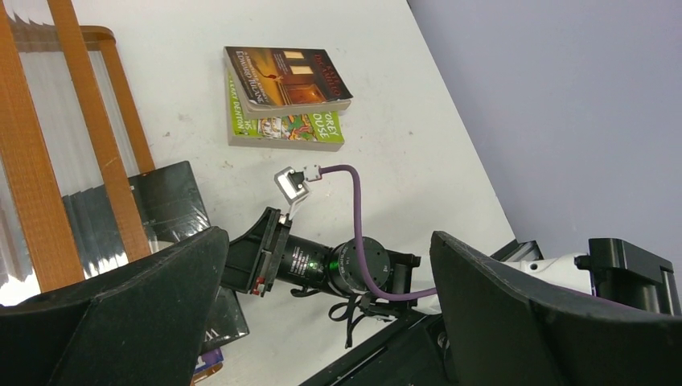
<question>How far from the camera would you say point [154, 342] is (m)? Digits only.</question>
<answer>0.093</answer>
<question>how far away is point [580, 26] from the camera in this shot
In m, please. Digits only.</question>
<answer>0.641</answer>
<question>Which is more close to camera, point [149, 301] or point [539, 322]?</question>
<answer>point [539, 322]</answer>
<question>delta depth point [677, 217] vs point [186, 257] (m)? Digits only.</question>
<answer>0.503</answer>
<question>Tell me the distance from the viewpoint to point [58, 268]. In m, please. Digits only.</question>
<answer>0.187</answer>
